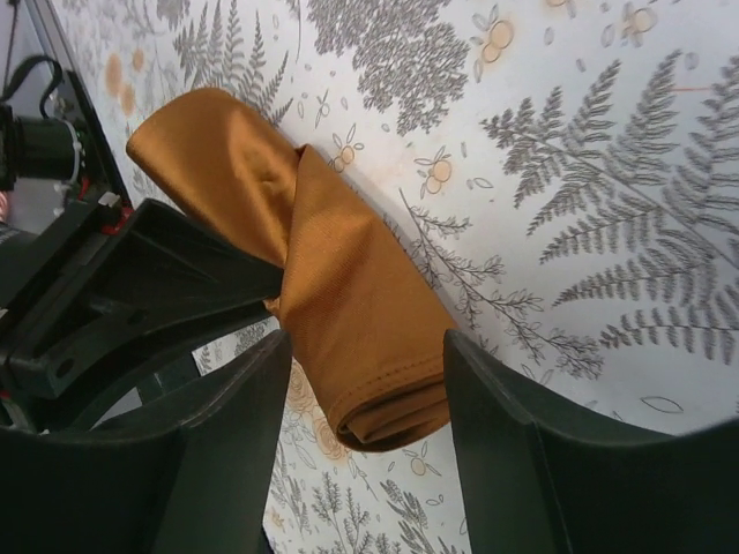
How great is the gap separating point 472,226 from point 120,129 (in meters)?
0.39

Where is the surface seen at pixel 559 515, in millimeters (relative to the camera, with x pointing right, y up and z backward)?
(26, -32, -61)

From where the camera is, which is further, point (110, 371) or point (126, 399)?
point (126, 399)

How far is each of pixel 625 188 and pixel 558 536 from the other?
0.14 metres

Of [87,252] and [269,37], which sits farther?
[269,37]

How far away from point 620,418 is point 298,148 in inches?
8.21

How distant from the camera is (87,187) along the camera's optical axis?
48.6 cm

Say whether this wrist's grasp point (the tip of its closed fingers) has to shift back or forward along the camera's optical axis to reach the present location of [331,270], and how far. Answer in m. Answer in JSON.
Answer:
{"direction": "forward", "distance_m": 0.060}

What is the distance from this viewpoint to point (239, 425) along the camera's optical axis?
0.303 feet

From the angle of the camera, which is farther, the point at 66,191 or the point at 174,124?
the point at 66,191

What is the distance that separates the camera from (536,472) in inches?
2.63

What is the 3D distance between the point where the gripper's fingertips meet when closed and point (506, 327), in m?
0.08

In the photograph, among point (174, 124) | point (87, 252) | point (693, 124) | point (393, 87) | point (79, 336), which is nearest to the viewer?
point (693, 124)

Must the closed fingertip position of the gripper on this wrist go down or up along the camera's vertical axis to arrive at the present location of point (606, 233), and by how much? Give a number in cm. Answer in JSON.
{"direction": "up", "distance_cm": 3.7}

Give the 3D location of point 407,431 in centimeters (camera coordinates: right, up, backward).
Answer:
(1.5, -6.0, -18.2)

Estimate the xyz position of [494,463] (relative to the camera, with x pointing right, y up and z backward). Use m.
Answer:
(0.025, -0.036, -0.089)

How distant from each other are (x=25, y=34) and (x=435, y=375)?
743mm

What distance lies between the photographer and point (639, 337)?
0.16 meters

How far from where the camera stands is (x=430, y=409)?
17.6 centimetres

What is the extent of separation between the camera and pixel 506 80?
186mm

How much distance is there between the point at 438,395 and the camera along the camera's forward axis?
0.558 ft

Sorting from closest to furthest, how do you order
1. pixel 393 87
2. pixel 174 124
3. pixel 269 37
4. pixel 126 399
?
pixel 393 87, pixel 174 124, pixel 269 37, pixel 126 399

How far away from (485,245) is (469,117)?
5.7 centimetres

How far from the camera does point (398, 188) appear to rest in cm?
22.7

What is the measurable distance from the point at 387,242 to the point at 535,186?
0.220 ft

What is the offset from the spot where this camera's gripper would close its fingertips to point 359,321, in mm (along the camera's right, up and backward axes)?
(-3, 3, -43)

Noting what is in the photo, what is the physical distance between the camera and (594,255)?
6.73 inches
